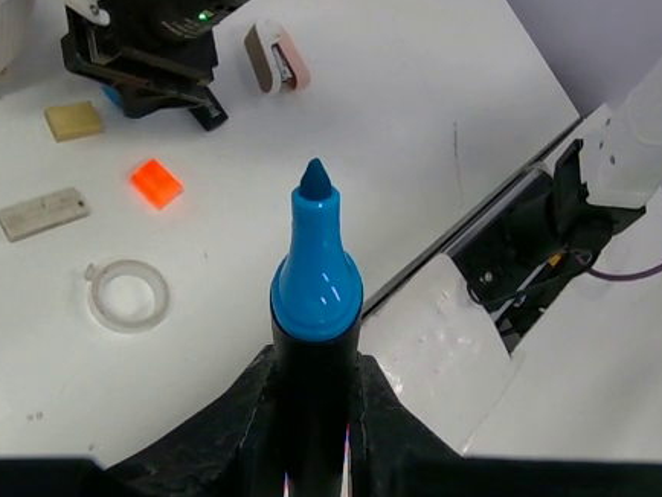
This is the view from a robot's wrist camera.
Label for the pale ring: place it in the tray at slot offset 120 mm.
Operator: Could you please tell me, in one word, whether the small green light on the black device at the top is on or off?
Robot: On
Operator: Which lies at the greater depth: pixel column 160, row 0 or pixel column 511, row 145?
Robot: pixel column 511, row 145
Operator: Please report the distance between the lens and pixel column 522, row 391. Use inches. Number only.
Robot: 23
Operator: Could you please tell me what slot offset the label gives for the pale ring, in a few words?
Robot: 120 mm
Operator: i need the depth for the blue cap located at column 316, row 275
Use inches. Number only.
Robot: 4
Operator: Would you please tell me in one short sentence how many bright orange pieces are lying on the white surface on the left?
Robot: There is one bright orange piece.
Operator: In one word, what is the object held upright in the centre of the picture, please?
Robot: Marker
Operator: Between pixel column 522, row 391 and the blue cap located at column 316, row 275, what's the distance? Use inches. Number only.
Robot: 22
